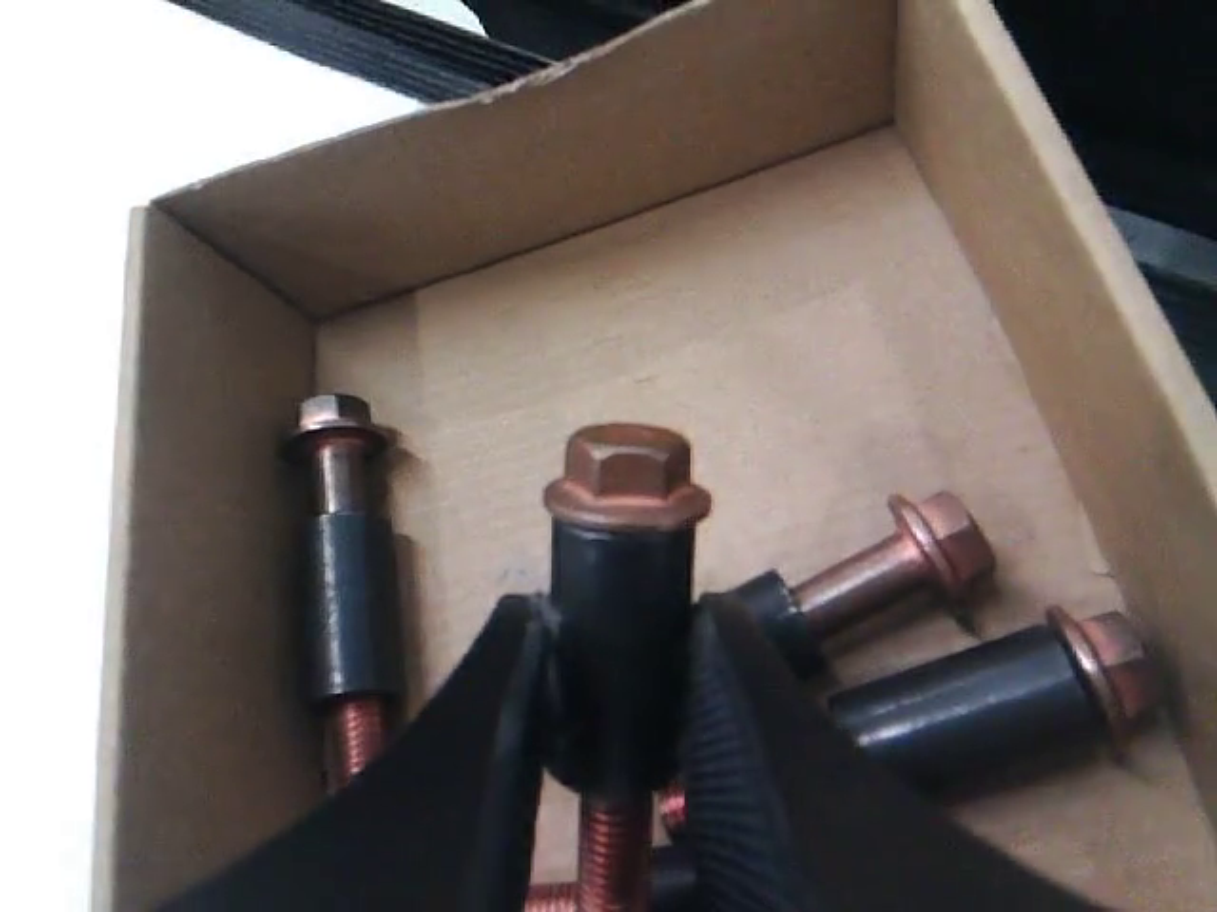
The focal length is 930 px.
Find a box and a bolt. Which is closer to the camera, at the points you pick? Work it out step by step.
Box: at (795, 232), depth ≈ 18.6 cm
Bolt: at (936, 550), depth ≈ 14.4 cm
Compare the depths: 14.4 < 18.6
Closer to the camera: bolt
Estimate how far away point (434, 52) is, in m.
0.245
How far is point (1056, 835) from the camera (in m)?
0.135
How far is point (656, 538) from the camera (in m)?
0.104
